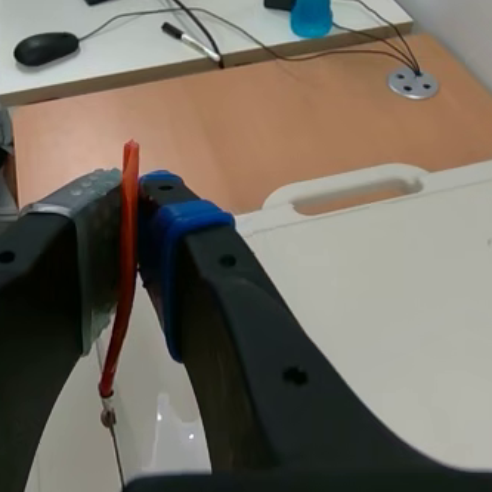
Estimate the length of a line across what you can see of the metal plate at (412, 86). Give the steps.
True span ≈ 7.3 cm
Opposite edges: (389, 76), (436, 91)
Apparent span = √((436 − 389)² + (91 − 76)²) = 49 px
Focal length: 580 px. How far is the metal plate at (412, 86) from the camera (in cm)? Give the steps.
Depth = focal length × true span / apparent span = 580 × 7.3 / 49 = 86.4 cm
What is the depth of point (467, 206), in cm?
42.8
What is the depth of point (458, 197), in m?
0.434
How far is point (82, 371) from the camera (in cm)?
35.4
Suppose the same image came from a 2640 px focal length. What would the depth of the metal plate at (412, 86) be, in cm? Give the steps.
Depth = focal length × true span / apparent span = 2640 × 7.3 / 49 = 393.3 cm
